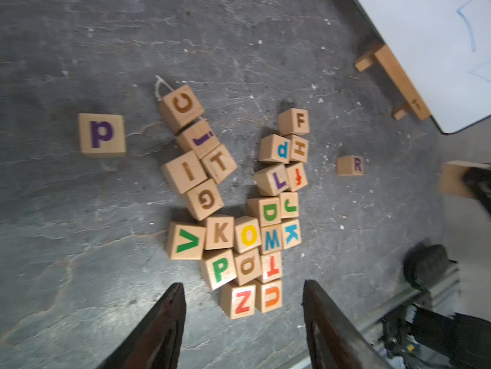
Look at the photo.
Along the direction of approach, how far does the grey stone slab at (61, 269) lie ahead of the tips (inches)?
2.4 in.

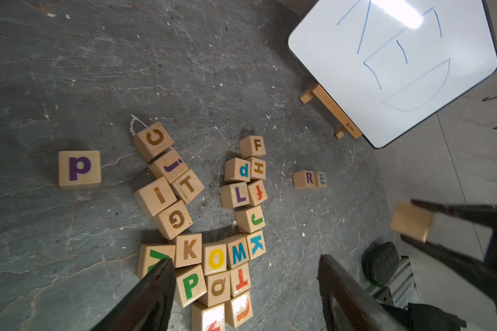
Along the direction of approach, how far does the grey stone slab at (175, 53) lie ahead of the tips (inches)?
10.9 in.

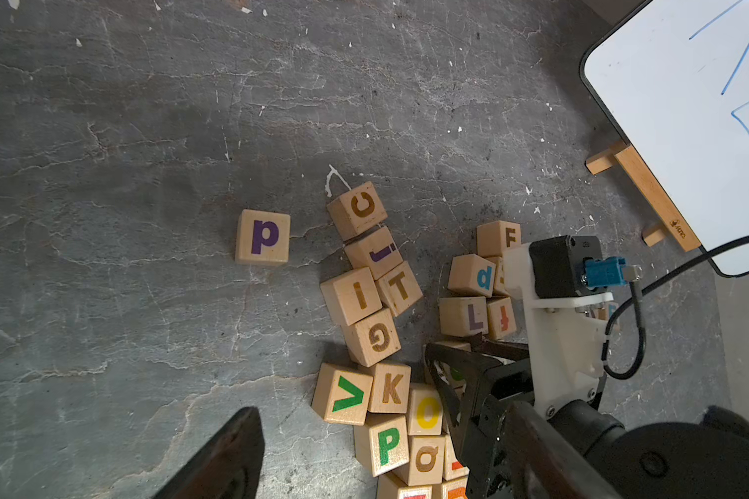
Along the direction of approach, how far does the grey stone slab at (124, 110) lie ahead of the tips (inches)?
6.2 in.

